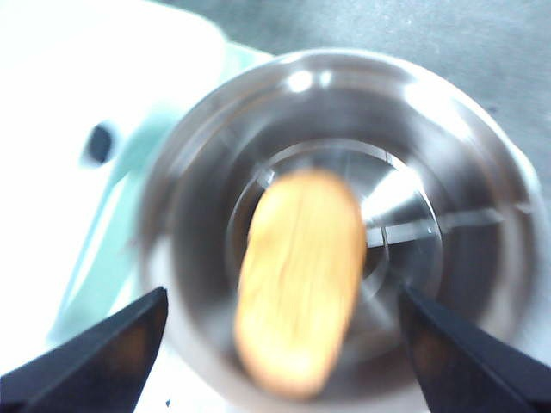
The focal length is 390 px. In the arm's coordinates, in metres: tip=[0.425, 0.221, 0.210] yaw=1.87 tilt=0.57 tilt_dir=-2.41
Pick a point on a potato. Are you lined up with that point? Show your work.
Potato: at (300, 277)
Going straight down, the gripper lands at: (306, 291)
Gap right in the picture ≈ -0.002 m
Gap up in the picture ≈ 0.006 m
Picture right, in the arm's axes = (cos(yaw), sin(yaw)) = (cos(1.87), sin(1.87)) = (-0.295, 0.956)
Picture up, in the arm's axes = (-sin(yaw), cos(yaw)) = (-0.956, -0.295)
Move = gap right · picture right + gap up · picture up = -0.002 · (-0.295, 0.956) + 0.006 · (-0.956, -0.295) = (-0.005, -0.004) m
New position = tip + move = (0.425, 0.221) + (-0.005, -0.004) = (0.420, 0.217) m
Distance to move = √((-0.005)² + (-0.004)²) = 0.006 m
Lined up (within 0.02 m)? 0.006 < 0.02, so yes
